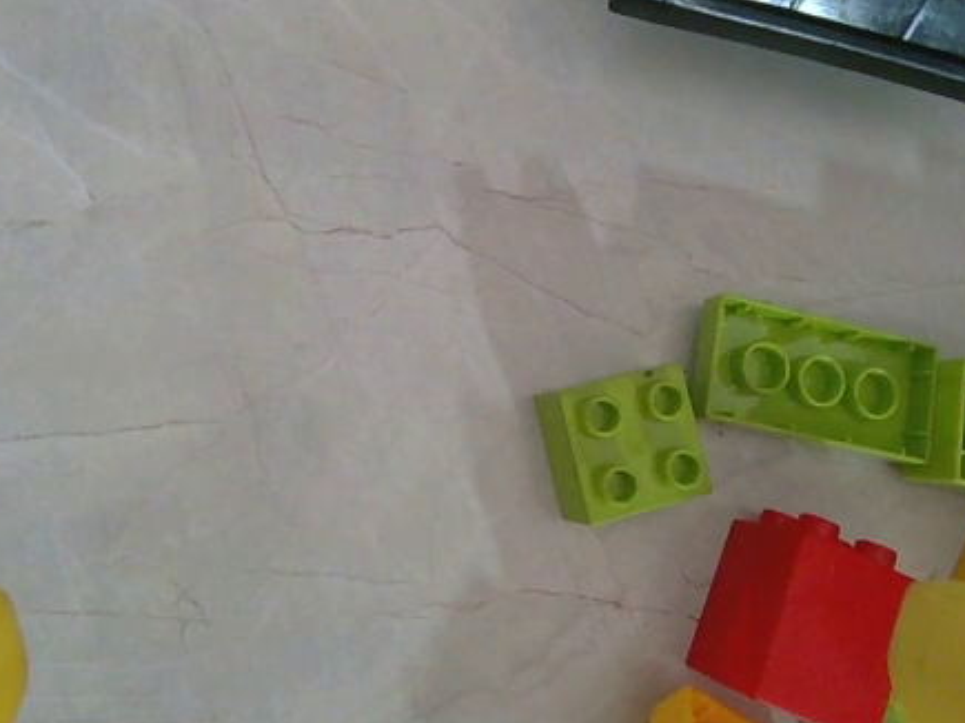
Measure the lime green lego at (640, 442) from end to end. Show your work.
True size ≈ 3.5 cm
Edges: (551, 464), (698, 428)
Size in pixels = √((698 - 551)² + (464 - 428)²) = 151 px
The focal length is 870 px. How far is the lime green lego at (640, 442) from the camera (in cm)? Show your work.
Depth = focal length × true size / size in pixels = 870 × 3.5 / 151 = 20.2 cm
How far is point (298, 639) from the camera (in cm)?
19.7
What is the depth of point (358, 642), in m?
0.199
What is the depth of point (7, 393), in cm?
19.2
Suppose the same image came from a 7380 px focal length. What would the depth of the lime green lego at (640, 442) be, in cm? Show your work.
Depth = focal length × true size / size in pixels = 7380 × 3.5 / 151 = 171.1 cm
